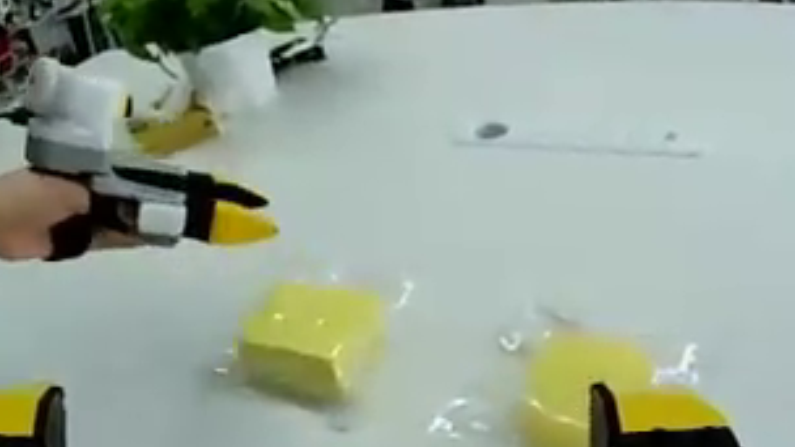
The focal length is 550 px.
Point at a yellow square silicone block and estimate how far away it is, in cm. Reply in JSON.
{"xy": [312, 341], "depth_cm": 34.8}
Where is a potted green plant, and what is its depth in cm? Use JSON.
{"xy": [202, 1], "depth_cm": 73.8}
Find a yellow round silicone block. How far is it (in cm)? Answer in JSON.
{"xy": [568, 362], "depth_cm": 27.6}
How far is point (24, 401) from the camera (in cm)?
9.1
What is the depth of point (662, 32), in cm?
78.0
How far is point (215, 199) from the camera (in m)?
0.391
